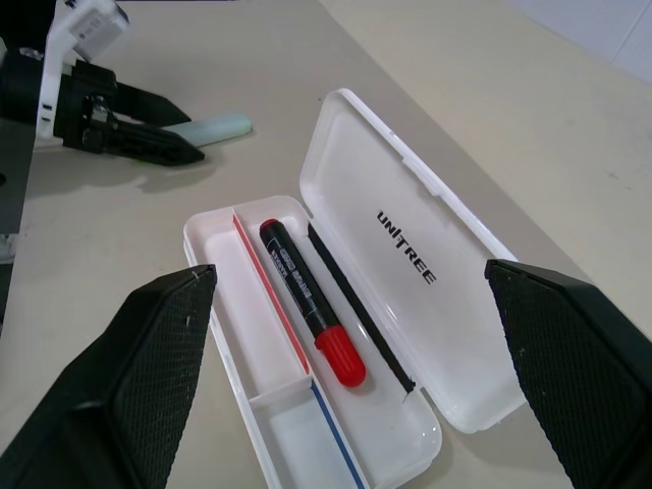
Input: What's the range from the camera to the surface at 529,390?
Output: ~8.2 centimeters
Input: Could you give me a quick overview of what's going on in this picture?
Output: An open white case lies on a pale tabletop, with a black and red marker inside and the word UNITREE printed on its lid. At the upper left, a black gripper is at a pale green, rod-like object, and the dark fingers of the camera's own gripper frame the bottom corners.
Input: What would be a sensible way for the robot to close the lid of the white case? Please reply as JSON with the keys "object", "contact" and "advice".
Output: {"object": "white case lid", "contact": "outer edge of the lid, opposite the hinge", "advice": "Steady the base, then swing the lid gently over it without forcing the hinge."}
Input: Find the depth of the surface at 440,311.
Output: ~20.7 centimeters
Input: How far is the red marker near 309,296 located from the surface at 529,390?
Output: ~16.4 centimeters
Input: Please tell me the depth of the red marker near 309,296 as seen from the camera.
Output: ~23.9 centimeters
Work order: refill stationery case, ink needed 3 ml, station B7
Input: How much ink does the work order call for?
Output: The work order calls for 3 ml of ink.
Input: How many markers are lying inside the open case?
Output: Just one
